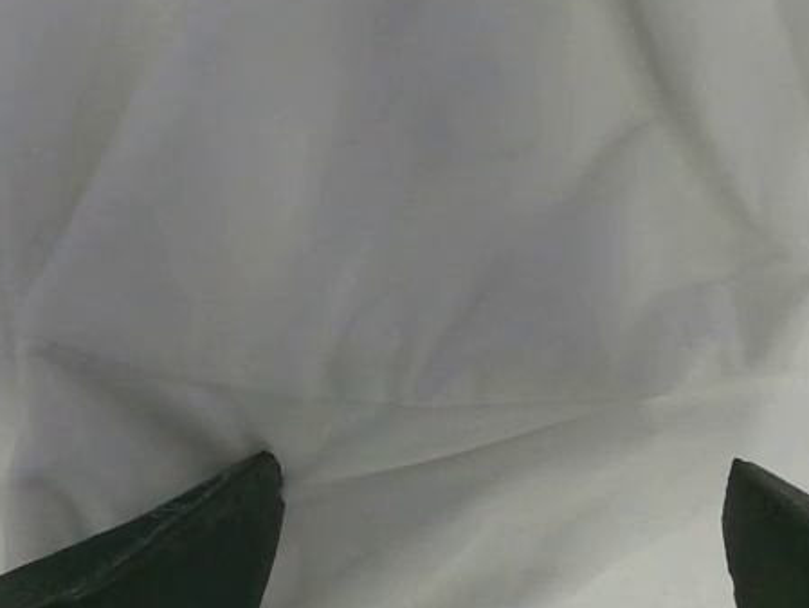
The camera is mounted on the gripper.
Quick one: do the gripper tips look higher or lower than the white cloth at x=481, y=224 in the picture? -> lower
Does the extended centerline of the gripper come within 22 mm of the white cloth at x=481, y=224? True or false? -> false
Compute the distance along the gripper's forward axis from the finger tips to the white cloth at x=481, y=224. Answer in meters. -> 0.035 m
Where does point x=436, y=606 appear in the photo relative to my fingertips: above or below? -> below
